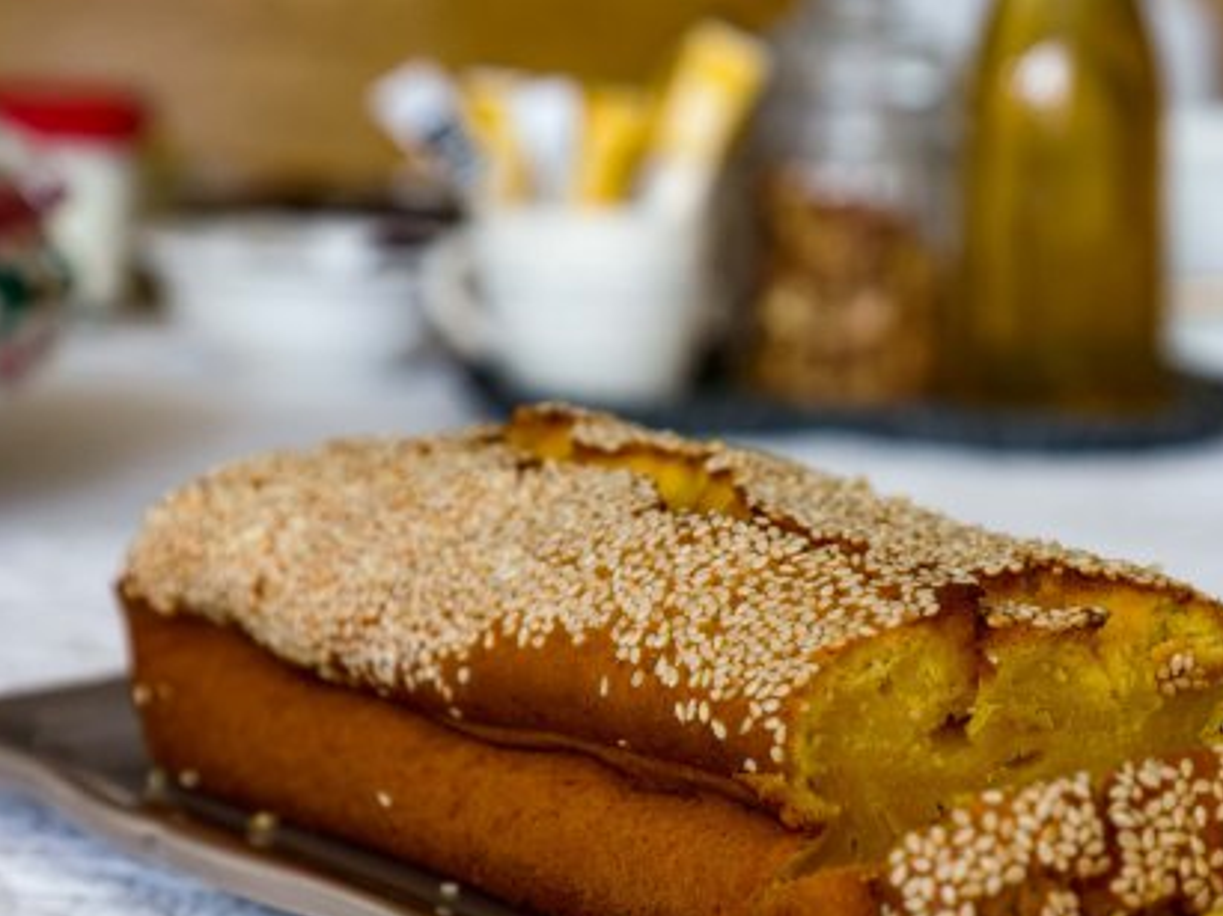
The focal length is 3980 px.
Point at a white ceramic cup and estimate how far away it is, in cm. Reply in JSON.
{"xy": [575, 298], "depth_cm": 113.2}
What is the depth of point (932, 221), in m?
1.146
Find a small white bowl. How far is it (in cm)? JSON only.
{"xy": [293, 289], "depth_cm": 125.4}
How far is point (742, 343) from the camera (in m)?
1.167
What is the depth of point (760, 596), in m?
0.664
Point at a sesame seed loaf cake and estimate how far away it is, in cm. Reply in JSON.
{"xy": [694, 614], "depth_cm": 66.7}
